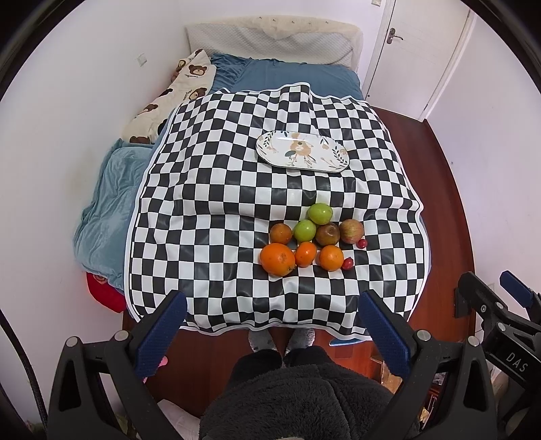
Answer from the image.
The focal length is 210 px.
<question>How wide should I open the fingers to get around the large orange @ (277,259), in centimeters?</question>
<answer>8.4 centimeters.</answer>
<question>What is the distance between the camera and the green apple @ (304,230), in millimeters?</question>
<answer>510 millimeters.</answer>
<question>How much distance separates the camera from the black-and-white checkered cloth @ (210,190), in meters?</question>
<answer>0.493 meters.</answer>
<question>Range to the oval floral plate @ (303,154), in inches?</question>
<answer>22.7 inches.</answer>
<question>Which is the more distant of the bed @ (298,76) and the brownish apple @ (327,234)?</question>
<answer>The bed.</answer>
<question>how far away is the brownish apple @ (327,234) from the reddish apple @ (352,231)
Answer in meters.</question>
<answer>0.067 meters.</answer>
